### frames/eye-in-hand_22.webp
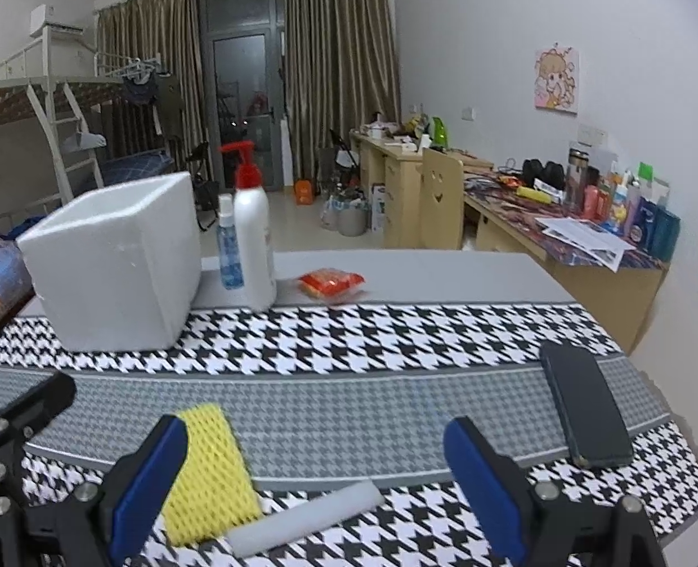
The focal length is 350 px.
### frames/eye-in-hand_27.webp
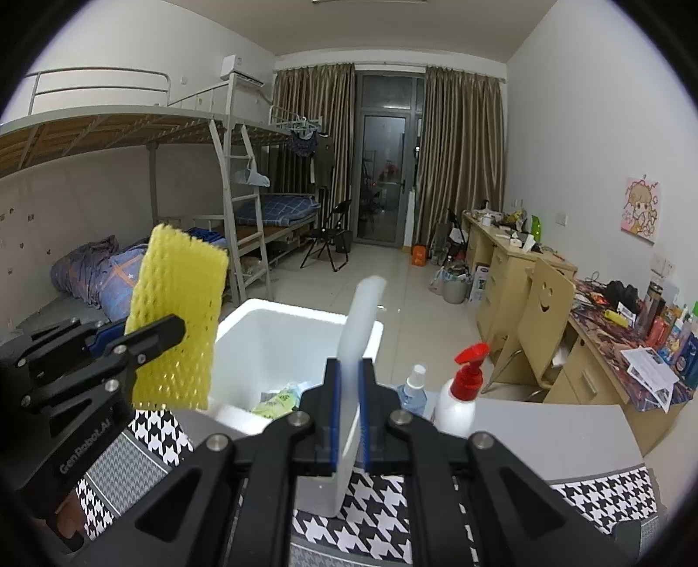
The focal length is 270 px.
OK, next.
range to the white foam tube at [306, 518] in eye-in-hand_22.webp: 18cm
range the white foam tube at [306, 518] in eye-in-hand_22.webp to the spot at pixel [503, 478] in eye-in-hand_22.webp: 16cm
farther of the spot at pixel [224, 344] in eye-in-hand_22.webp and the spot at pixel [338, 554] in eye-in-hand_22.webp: The spot at pixel [224, 344] in eye-in-hand_22.webp
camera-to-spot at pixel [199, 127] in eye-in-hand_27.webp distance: 148cm
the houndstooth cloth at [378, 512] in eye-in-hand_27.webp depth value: 23cm
